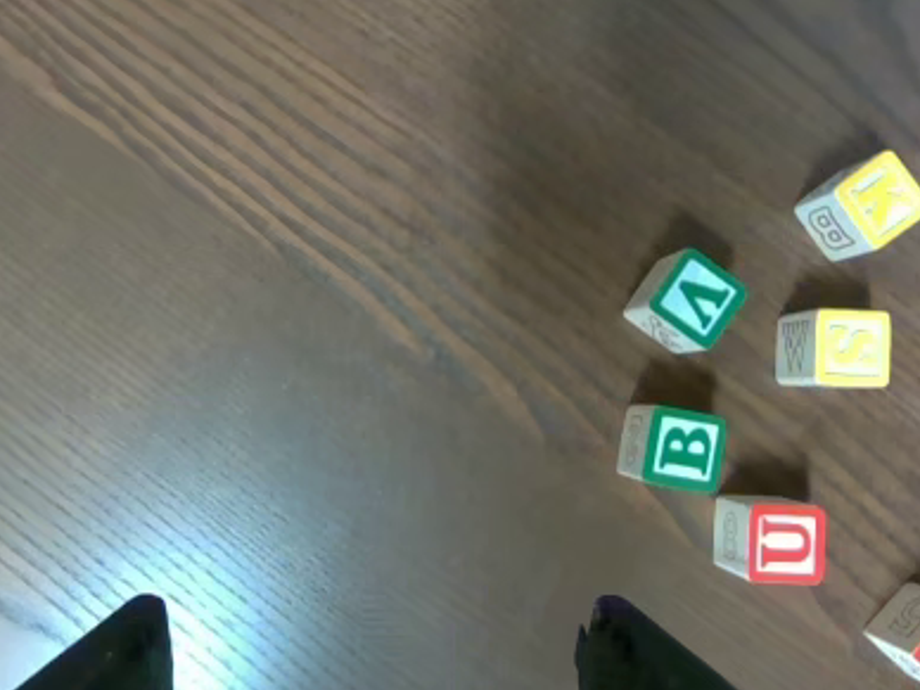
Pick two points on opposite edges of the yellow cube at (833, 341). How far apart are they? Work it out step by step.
Physical size ≈ 3.0 cm
Opposite edges: (831, 385), (835, 309)
Apparent size = √((835 - 831)² + (385 - 309)²) = 76 px
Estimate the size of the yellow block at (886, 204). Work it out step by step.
Physical size ≈ 2.9 cm
Opposite edges: (861, 169), (904, 228)
Apparent size = √((904 - 861)² + (228 - 169)²) = 73 px
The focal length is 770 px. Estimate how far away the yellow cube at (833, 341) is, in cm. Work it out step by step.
Depth = focal length · physical size / apparent size = 770 · 3.0 / 76 = 30.4 cm
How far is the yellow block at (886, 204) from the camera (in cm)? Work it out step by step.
Depth = focal length · physical size / apparent size = 770 · 2.9 / 73 = 30.6 cm
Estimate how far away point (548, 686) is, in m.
0.33
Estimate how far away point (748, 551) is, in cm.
29.9
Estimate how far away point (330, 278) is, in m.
0.33
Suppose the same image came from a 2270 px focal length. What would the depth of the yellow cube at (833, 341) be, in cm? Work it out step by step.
Depth = focal length · physical size / apparent size = 2270 · 3.0 / 76 = 89.6 cm
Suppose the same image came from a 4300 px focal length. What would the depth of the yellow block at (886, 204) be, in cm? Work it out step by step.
Depth = focal length · physical size / apparent size = 4300 · 2.9 / 73 = 170.8 cm
